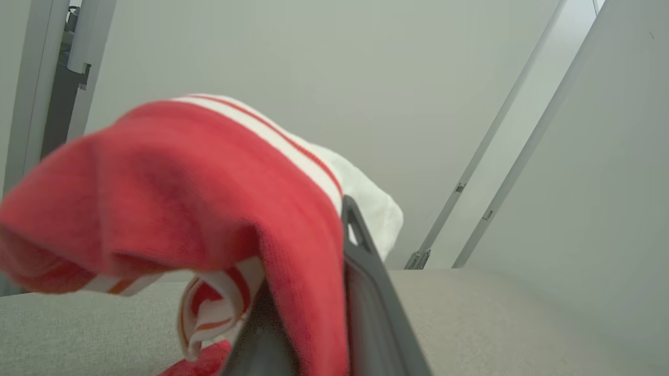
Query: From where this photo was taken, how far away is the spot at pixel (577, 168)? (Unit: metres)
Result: 0.798 m.
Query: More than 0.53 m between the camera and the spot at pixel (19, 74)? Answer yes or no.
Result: No.
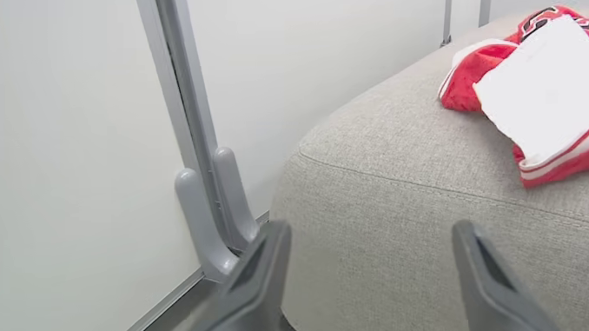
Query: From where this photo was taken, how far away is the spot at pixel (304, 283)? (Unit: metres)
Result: 0.451 m.
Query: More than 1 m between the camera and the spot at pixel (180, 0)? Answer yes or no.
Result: No.
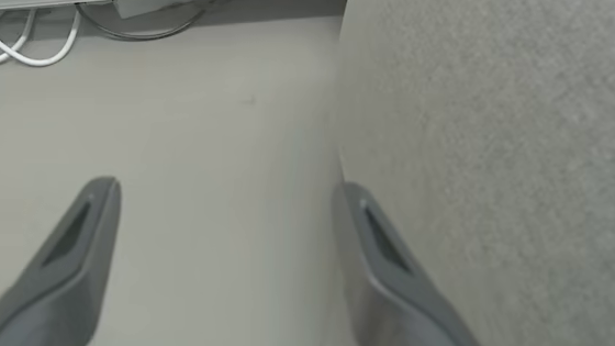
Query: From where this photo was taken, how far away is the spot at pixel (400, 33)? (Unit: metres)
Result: 0.252 m.
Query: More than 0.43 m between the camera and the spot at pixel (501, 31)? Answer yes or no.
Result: No.
